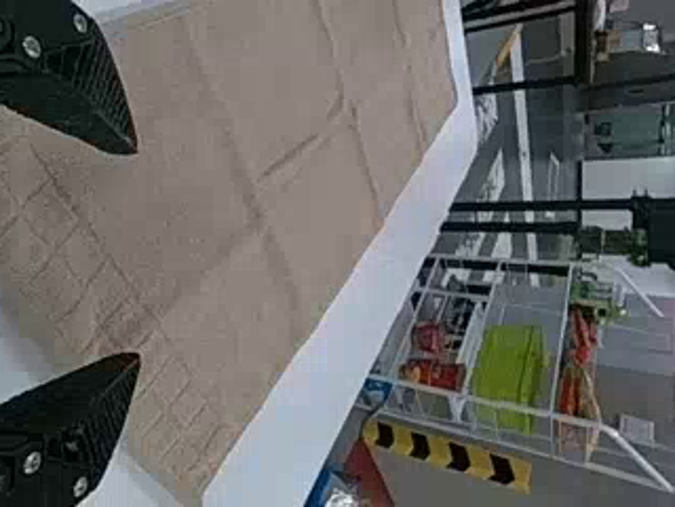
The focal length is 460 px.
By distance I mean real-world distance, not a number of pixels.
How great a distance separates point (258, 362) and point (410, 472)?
7.708 ft

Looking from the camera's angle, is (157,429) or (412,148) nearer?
(157,429)

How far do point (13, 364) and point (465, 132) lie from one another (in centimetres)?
87.3

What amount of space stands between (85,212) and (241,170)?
0.481 ft

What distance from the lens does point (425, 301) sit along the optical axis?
264.8 centimetres

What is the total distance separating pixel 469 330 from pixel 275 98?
2038 millimetres

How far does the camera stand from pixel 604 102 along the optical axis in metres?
8.076

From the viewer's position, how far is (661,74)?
749.0 centimetres

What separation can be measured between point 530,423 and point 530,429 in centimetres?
2.1

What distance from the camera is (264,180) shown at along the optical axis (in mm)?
420

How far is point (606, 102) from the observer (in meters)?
8.054

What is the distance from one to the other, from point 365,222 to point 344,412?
240 millimetres

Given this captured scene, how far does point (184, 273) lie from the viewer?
0.346 m

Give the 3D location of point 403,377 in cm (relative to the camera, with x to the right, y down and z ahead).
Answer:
(25.4, 47.7, 178.6)

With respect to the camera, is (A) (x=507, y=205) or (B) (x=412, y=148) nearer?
(B) (x=412, y=148)

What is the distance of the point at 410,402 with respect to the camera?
1768 mm

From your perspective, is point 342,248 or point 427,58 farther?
point 427,58

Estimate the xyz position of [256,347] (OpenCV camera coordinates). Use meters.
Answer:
(-0.076, 0.087, 0.423)

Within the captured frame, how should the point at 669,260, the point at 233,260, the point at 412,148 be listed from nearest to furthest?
the point at 233,260 → the point at 412,148 → the point at 669,260

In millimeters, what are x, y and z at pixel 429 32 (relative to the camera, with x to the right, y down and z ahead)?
(148, -358, 747)

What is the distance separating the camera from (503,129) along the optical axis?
4.704 metres

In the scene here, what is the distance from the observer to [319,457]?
0.526 metres

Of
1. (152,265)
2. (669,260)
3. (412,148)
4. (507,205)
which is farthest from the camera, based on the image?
(507,205)
